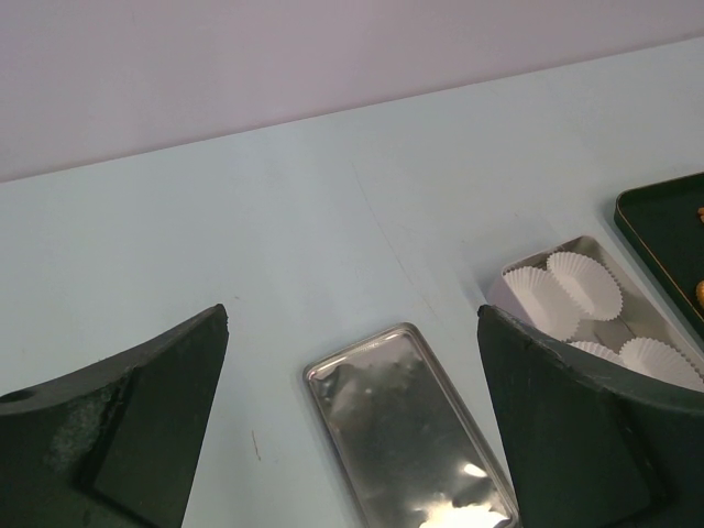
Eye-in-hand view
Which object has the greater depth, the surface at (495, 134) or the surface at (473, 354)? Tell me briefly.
The surface at (495, 134), I'd say.
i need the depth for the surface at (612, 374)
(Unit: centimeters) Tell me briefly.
Around 8.6cm.
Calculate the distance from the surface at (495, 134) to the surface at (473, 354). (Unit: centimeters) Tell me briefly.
About 31.5cm apart.
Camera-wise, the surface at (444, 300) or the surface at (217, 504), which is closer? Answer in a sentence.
The surface at (217, 504) is closest.
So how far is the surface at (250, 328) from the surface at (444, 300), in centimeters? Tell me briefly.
Close to 20.0cm.
